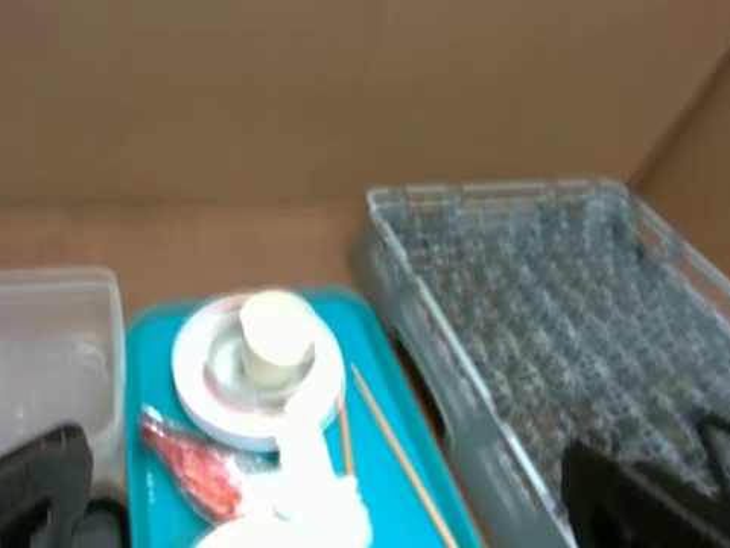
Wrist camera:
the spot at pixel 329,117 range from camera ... 69 cm.
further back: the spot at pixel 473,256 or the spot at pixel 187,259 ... The spot at pixel 473,256.
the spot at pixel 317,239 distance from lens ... 75 cm.
